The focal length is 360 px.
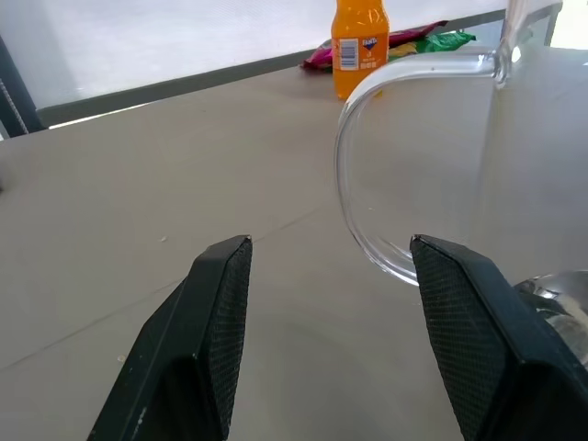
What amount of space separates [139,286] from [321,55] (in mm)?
465

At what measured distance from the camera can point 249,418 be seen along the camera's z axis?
3.92 inches

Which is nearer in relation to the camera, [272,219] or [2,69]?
[272,219]

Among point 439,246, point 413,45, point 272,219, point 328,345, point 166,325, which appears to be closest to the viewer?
point 166,325

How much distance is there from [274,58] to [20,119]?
478 mm

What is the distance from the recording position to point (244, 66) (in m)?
0.734

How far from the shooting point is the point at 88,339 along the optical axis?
0.475 feet

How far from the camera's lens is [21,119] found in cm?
54.2

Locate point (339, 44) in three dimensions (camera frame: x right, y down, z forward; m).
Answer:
(0.048, -0.193, 0.392)

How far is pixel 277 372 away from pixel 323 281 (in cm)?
4.4

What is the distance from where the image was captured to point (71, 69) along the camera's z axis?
0.572 metres

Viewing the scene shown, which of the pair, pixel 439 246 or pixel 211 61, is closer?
pixel 439 246

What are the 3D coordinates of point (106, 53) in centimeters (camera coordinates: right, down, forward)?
(-31.3, -27.9, 59.1)

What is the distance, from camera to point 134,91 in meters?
0.626

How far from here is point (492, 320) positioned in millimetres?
61

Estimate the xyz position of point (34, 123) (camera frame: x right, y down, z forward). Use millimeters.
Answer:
(-407, -154, 557)

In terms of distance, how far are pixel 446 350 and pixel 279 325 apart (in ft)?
0.222

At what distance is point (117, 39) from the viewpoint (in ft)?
1.949

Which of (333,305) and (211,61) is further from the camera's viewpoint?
(211,61)

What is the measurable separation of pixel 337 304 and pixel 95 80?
24.99 inches

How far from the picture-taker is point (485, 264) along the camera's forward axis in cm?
7.3

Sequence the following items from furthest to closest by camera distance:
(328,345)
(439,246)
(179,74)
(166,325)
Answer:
(179,74)
(328,345)
(439,246)
(166,325)

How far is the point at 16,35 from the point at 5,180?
37.1 cm
